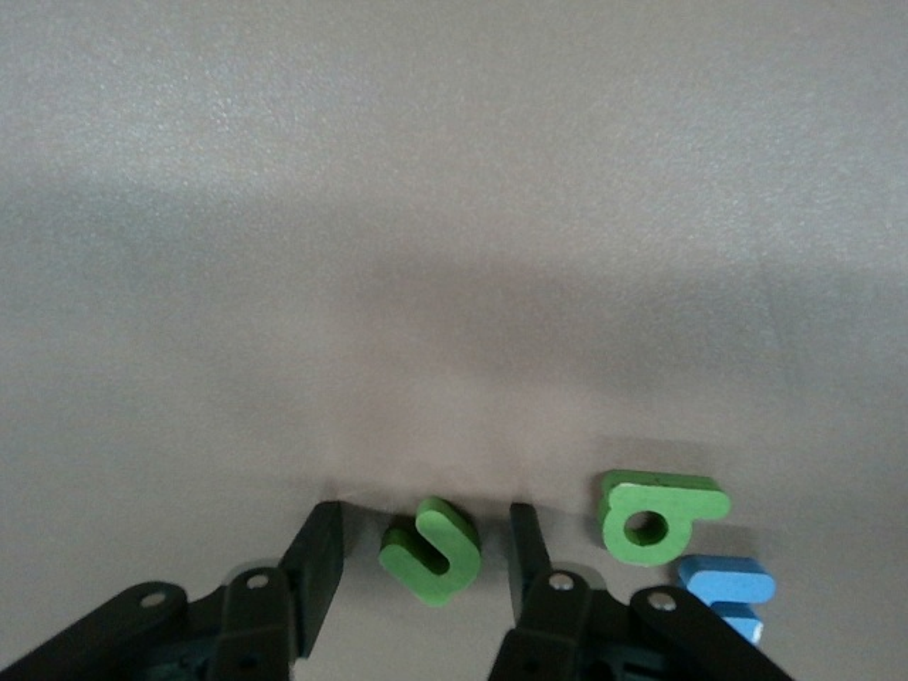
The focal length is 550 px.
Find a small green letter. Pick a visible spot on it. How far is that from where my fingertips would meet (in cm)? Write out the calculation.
Where the fingertips would meet: at (424, 554), depth: about 16.4 cm
Small green letter: at (673, 502), depth: about 14.4 cm
Forward = object depth - fingertip depth = 14.4 - 16.4 = -2.0 cm
Right of the fingertips: about 6.7 cm
Down from the fingertips: about -2.1 cm
Distance = sqrt(forward^2 + right^2 + down^2) = sqrt((-2.0)^2 + 6.7^2 + (-2.1)^2) = 7.3 cm
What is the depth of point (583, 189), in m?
0.134
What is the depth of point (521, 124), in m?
0.131
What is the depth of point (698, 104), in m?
0.130
